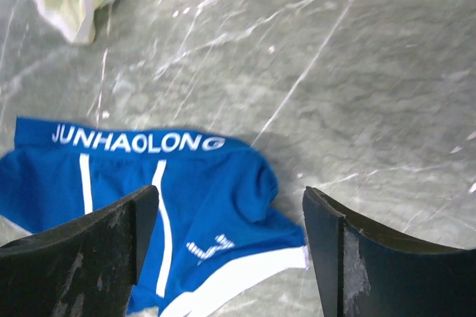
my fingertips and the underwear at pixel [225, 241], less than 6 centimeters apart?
no
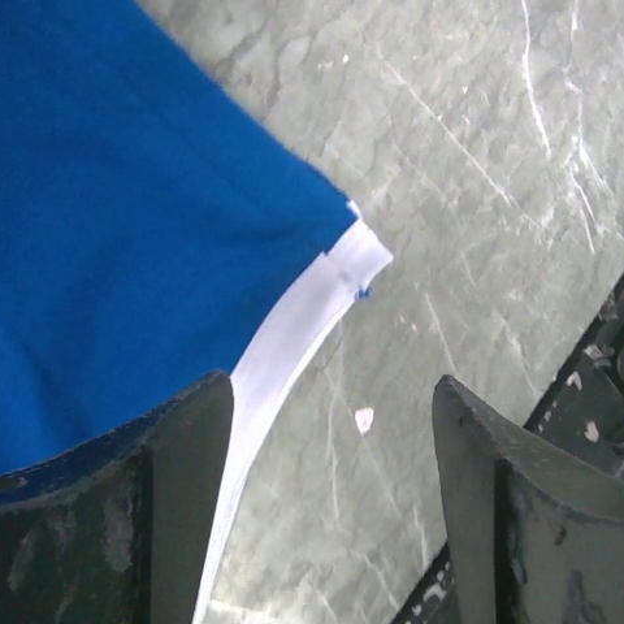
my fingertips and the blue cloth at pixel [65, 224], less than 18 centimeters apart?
yes
